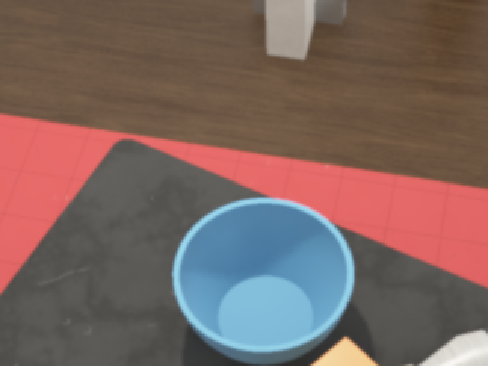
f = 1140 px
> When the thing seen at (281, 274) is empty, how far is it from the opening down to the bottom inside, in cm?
Approx. 6.1 cm
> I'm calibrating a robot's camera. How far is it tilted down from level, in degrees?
Approx. 54 degrees
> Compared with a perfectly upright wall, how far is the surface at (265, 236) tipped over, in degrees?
Approx. 22 degrees
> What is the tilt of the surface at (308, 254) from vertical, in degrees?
Approx. 23 degrees
